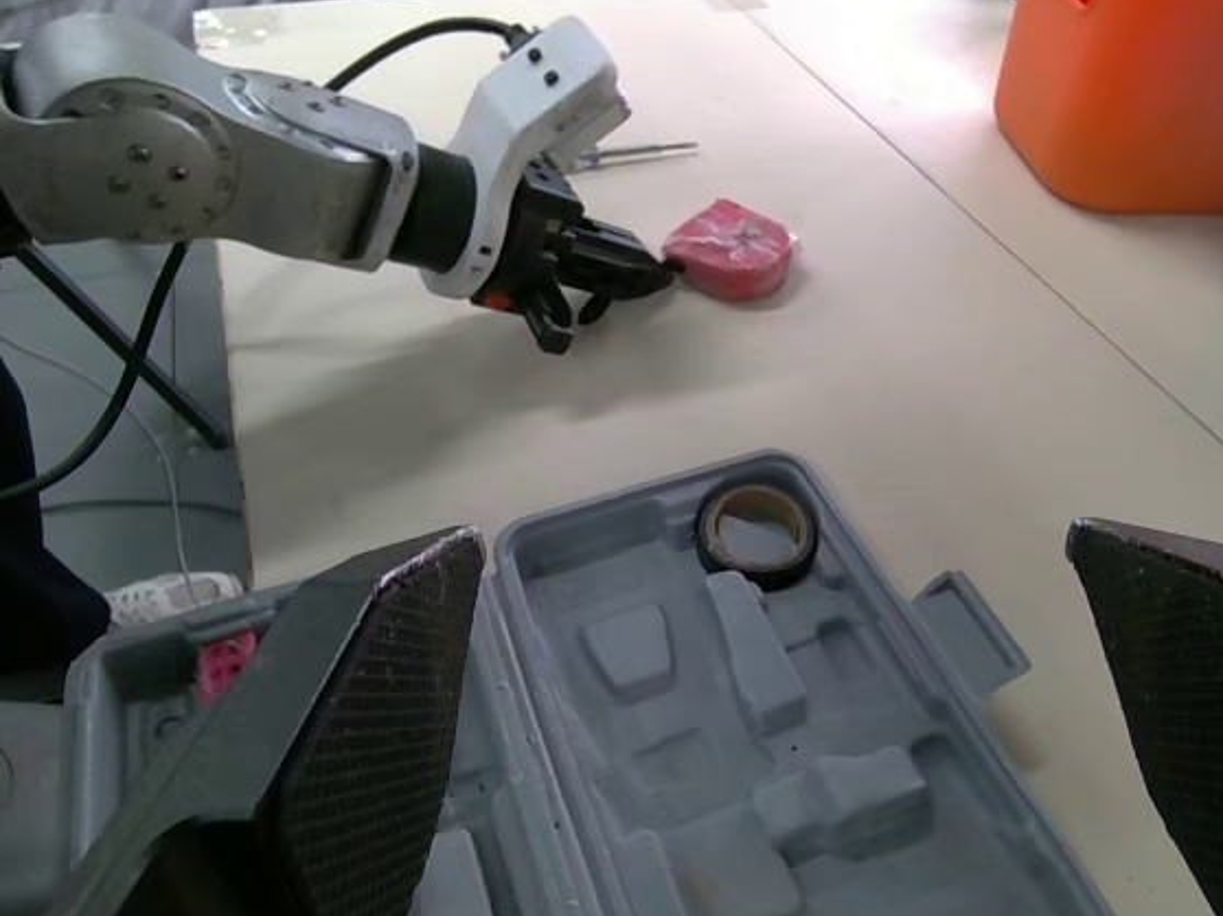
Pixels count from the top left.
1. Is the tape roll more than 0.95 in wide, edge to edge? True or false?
True
